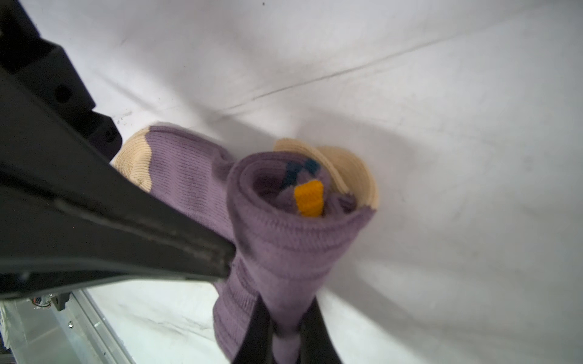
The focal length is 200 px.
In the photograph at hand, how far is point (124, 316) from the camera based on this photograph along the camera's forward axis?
216mm

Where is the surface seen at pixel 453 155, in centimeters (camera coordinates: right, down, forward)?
(6.2, -0.6, 7.4)

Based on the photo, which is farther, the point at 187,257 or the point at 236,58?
the point at 236,58

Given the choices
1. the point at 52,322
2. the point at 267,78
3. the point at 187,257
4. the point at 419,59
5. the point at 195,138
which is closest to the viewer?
the point at 187,257

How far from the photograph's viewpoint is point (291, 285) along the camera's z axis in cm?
6.3

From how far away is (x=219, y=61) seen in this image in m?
0.116

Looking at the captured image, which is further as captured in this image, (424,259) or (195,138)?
(195,138)

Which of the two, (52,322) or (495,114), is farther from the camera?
(52,322)

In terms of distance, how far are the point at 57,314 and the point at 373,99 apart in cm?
51.8

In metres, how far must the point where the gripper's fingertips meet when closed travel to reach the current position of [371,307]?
0.044

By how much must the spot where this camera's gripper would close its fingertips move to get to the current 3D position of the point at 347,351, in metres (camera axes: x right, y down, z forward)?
(0.034, 0.036, 0.011)

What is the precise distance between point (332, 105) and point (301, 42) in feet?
0.103

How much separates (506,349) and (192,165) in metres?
0.160

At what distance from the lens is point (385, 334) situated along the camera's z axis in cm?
9.5

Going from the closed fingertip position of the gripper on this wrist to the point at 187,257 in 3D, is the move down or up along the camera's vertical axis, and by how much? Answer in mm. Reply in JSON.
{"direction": "up", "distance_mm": 29}

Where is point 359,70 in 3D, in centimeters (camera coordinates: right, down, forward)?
(3.1, -3.9, 8.4)

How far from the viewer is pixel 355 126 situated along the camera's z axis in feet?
0.287

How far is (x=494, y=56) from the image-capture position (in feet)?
0.216

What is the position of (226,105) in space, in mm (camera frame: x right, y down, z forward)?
(-33, -36, 118)

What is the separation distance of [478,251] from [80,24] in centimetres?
31.7

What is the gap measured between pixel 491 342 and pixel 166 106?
0.659 feet

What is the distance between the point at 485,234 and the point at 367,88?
0.217 feet

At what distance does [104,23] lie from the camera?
16.6cm

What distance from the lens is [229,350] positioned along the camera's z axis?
103 mm

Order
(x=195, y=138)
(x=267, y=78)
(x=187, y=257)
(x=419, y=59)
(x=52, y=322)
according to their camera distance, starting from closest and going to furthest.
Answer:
(x=187, y=257)
(x=419, y=59)
(x=267, y=78)
(x=195, y=138)
(x=52, y=322)

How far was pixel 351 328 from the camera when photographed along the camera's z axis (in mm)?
103

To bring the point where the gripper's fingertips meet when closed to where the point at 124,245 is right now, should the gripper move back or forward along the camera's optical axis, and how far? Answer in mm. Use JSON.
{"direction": "back", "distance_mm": 47}
